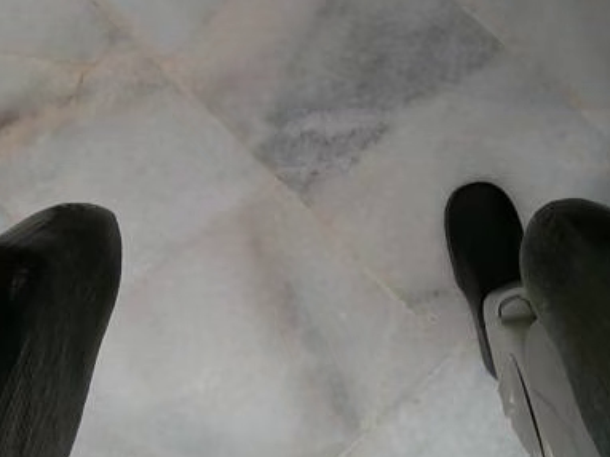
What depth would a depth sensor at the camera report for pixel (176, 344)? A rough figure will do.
Approx. 697mm.
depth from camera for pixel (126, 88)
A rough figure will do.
Approx. 683mm.
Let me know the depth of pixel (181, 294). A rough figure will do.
Approx. 692mm.
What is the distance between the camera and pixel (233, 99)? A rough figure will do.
Approx. 668mm.
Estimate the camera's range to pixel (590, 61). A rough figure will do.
Approx. 620mm.
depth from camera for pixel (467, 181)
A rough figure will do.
Approx. 643mm.
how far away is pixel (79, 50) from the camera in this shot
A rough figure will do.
Approx. 688mm.
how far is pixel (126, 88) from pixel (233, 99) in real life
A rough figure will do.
Approx. 119mm.
